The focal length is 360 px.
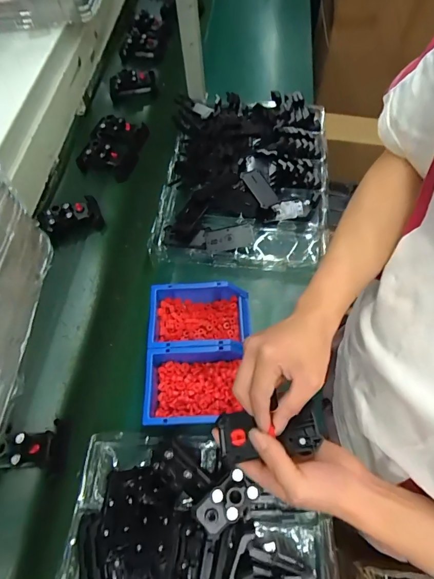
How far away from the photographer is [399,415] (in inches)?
13.49

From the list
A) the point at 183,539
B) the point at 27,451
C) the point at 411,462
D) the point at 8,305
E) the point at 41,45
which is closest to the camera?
the point at 8,305

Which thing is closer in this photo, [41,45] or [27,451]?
[41,45]

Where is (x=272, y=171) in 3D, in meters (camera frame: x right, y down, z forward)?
(0.130, -0.275, 0.843)

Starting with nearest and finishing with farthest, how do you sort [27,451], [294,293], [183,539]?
[183,539] < [27,451] < [294,293]

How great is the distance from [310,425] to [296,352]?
0.08 meters

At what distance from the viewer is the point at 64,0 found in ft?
1.18

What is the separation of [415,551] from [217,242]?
1.935 feet

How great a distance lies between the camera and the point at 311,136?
2.986 feet

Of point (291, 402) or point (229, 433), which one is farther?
point (229, 433)

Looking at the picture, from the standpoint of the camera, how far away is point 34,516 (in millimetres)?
590

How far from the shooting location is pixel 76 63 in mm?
395

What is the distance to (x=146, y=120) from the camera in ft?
3.72

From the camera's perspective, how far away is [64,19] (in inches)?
14.72

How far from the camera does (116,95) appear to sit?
106.2 centimetres

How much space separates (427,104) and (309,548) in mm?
595

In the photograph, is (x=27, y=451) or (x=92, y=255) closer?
(x=27, y=451)

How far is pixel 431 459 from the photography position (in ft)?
1.02

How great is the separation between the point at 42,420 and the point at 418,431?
601 mm

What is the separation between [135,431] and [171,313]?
0.21 m

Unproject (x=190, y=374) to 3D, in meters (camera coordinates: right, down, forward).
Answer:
(-0.046, 0.150, 0.636)

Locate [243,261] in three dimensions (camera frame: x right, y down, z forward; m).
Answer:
(0.055, -0.059, 0.752)

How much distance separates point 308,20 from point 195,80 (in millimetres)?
1645
